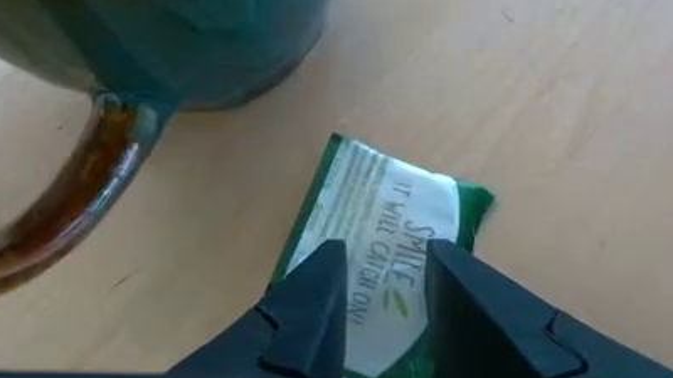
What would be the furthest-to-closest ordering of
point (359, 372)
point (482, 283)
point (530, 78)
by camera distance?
point (530, 78) > point (359, 372) > point (482, 283)

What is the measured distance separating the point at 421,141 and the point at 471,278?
4.9 cm

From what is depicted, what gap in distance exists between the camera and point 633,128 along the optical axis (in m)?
0.120

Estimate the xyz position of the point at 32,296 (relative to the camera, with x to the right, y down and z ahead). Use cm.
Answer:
(-7.5, 2.6, 13.2)

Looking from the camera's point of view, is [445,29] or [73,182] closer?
[73,182]

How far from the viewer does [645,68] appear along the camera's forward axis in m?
0.125

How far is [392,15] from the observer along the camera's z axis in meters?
0.145

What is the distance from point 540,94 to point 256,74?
0.217ft

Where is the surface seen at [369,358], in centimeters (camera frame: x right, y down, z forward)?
(0.6, 3.4, 11.0)

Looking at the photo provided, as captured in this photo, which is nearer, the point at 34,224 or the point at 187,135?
the point at 34,224

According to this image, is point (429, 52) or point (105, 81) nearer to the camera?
point (105, 81)

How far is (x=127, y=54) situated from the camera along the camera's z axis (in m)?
0.091

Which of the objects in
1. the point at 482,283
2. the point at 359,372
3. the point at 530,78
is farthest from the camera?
the point at 530,78

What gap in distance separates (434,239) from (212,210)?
0.176 ft

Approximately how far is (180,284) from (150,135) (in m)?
0.037

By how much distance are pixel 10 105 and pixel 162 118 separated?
0.253ft

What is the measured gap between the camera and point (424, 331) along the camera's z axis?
110 millimetres

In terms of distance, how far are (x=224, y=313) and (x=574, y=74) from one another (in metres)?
0.097

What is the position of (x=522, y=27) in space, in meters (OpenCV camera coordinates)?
(0.046, -0.040, 0.136)

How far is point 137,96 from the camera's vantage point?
0.344ft

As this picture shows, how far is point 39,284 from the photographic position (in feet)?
0.436

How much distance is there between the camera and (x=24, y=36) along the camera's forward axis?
82mm

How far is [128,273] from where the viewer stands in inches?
5.10
